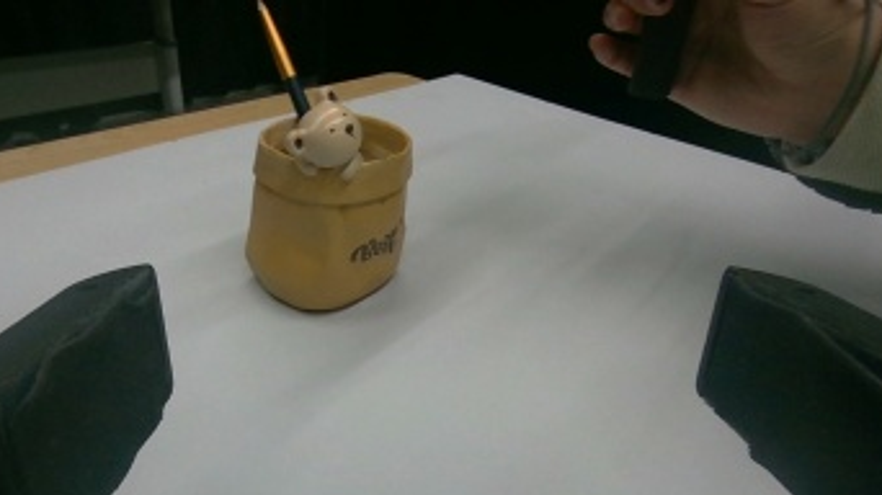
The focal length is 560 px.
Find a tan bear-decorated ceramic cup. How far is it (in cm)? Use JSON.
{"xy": [328, 220], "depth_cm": 25.8}
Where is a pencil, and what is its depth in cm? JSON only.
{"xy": [297, 94], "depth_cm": 24.4}
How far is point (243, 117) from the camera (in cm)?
55.7
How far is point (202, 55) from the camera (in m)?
1.84
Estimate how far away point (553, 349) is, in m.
0.29
